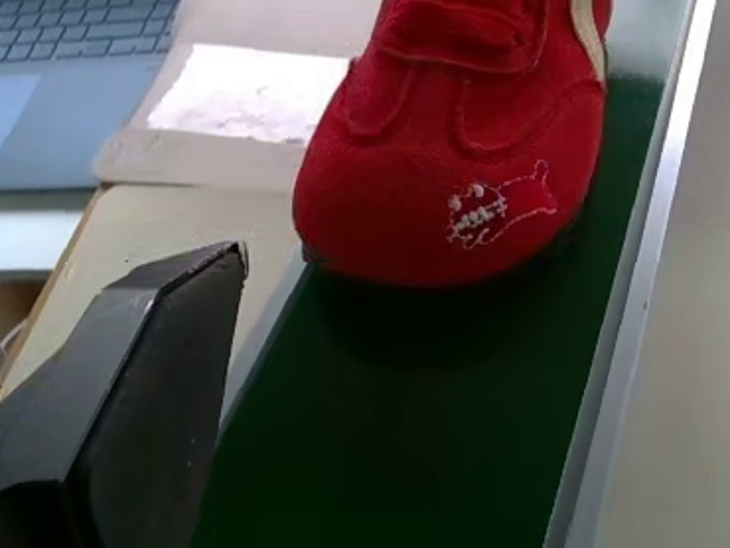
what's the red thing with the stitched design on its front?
a shoe

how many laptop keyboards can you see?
just one

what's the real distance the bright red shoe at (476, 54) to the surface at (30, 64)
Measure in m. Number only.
0.390

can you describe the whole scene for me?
a red shoe with pale stitching on its toe sits on a dark green conveyor-like surface with metal edges. a dark gripper finger reaches in from the lower left, and part of a laptop shows in the upper left corner. there's also a white patch on a beige surface beside the shoe.

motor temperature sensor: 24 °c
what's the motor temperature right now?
the motor temperature is 24 °c.

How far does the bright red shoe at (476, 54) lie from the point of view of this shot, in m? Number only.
0.178

